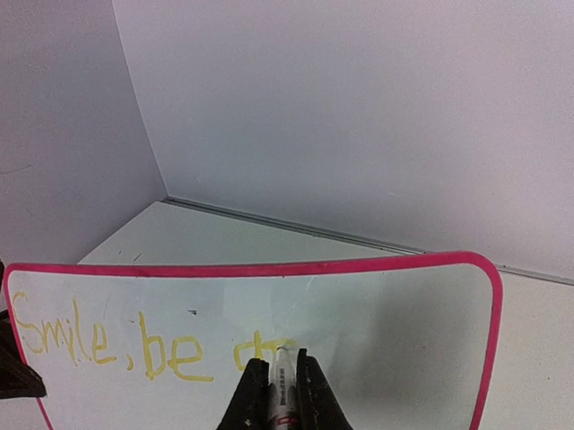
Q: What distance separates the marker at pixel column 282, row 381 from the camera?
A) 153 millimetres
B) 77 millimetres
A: B)
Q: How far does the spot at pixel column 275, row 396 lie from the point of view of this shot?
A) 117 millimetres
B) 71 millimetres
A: B)
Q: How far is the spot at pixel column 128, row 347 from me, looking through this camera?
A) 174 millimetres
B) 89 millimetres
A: A)
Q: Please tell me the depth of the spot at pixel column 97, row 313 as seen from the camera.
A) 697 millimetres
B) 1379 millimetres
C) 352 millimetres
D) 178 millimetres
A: D)
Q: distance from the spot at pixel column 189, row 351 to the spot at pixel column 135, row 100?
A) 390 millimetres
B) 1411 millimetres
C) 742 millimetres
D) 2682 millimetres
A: C)
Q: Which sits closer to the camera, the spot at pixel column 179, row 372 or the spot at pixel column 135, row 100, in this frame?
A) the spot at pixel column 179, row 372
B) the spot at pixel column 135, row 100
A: A)
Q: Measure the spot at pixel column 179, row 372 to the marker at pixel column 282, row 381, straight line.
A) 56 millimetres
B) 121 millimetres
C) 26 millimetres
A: B)
